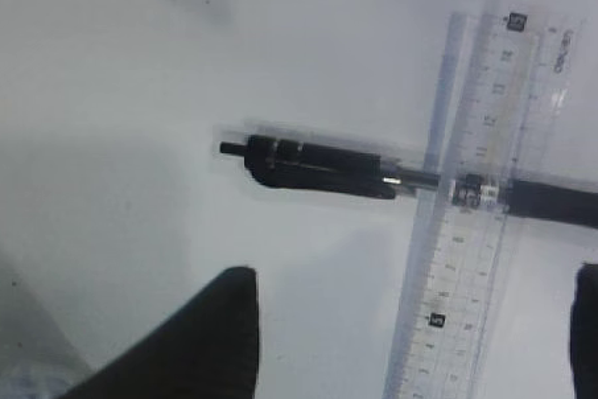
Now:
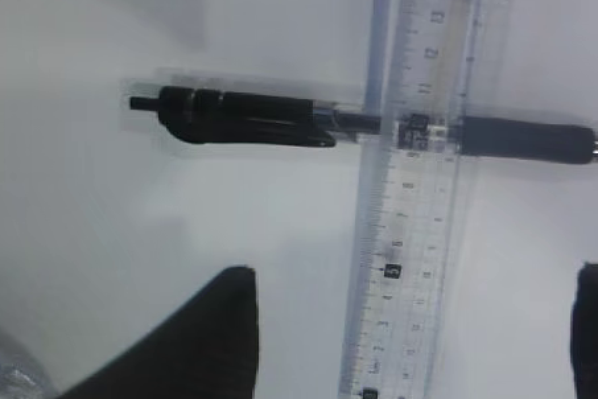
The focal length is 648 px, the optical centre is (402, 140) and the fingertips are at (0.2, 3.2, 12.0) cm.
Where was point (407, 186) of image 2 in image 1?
[457, 241]
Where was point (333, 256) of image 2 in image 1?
[382, 303]
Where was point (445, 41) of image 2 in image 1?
[503, 111]
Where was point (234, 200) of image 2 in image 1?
[299, 242]
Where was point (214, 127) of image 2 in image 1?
[291, 174]
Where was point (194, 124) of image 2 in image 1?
[275, 171]
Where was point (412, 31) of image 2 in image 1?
[475, 100]
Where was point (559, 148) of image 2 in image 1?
out of view
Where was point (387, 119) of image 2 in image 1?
[445, 177]
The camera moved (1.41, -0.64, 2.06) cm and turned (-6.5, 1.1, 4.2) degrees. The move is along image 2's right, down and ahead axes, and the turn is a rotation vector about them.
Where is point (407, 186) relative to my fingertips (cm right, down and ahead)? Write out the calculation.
Match in image 1: (457, 241)
Lens distortion: small
With the camera's turn undone = (457, 241) rotated by (6.5, -1.1, -4.2) degrees = (448, 163)
Shift in x = 448 - 407 = 41 px
Pixels from centre = 448 - 402 = 46 px
Depth = (focal length * move right - pixels from centre * move ahead) / shift = (648 * 1.41 - 46 * 2.06) / 41 = (913.68 - 94.76) / 41 = 818.92 / 41 = 20.0 cm
Right of the camera = (x - centre x) * depth / focal length = (407 - 402) * 20.0 / 648 = 0.2 cm
Down from the camera = (y - centre y) * depth / focal length = (186 - 140) * 20.0 / 648 = 1.4 cm
From the fingertips = (right, down, depth) - fingertips = (0.2, 1.4, 20.0) - (0.2, 3.2, 12.0) = (0.0, -1.8, 8.0) cm
If I closed now, would that point be between the fingertips? no
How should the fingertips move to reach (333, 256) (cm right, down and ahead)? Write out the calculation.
Match in image 1: (382, 303)
Lens distortion: small
With the camera's turn undone = (382, 303) rotated by (6.5, -1.1, -4.2) degrees = (379, 228)
Shift in x = 379 - 333 = 46 px
Pixels from centre = 379 - 402 = -23 px
Depth = (focal length * move right - pixels from centre * move ahead) / shift = (648 * 1.41 - (-23) * 2.06) / 46 = (913.68 - (-47.38)) / 46 = 961.06 / 46 = 20.9 cm
Right of the camera = (x - centre x) * depth / focal length = (333 - 402) * 20.9 / 648 = -2.2 cm
Down from the camera = (y - centre y) * depth / focal length = (256 - 140) * 20.9 / 648 = 3.7 cm
From the fingertips = (right, down, depth) - fingertips = (-2.2, 3.7, 20.9) - (0.2, 3.2, 12.0) = (-2.4, 0.5, 8.9) cm
If I closed now, would that point be between the fingertips? no
